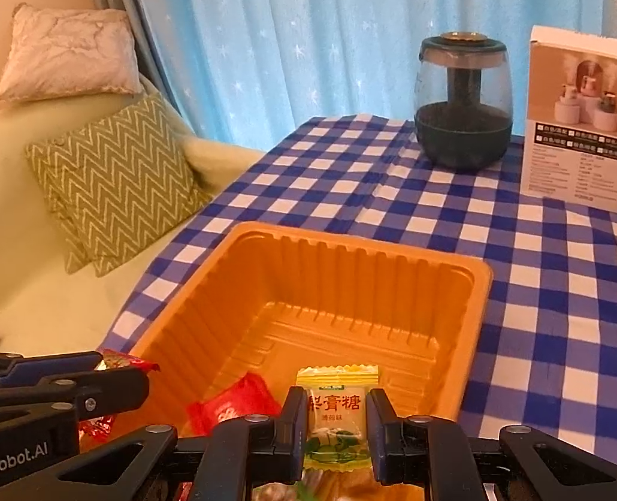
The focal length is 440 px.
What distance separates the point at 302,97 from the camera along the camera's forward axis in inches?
41.30

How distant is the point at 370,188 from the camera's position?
0.53 metres

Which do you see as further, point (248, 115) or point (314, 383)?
point (248, 115)

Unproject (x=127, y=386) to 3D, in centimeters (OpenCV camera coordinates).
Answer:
(-7.7, 5.5, 17.1)

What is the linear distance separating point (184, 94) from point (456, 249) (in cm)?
116.2

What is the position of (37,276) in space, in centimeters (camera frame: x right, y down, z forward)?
(-78.3, 5.7, 112.5)

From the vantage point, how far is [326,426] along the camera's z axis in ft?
0.43

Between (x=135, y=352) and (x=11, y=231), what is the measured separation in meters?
1.03

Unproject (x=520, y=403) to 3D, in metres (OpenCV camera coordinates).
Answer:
(0.149, 0.106, 0.279)

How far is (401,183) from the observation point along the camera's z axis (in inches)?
20.99

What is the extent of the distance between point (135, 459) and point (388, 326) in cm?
29.9

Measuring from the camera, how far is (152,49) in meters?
1.26

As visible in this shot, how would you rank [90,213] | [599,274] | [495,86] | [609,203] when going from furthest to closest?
1. [90,213]
2. [495,86]
3. [609,203]
4. [599,274]

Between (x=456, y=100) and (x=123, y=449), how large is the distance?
1.742ft

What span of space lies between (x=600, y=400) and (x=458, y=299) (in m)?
0.13

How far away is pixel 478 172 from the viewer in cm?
53.1

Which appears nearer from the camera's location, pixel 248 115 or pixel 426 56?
pixel 426 56

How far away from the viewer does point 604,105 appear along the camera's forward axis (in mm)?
375

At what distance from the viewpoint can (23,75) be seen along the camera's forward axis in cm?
99.1

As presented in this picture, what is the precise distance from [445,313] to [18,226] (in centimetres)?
117.0

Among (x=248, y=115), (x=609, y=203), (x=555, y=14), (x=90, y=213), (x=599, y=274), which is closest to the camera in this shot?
(x=599, y=274)

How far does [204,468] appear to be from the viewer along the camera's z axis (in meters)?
0.07

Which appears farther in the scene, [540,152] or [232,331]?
[540,152]
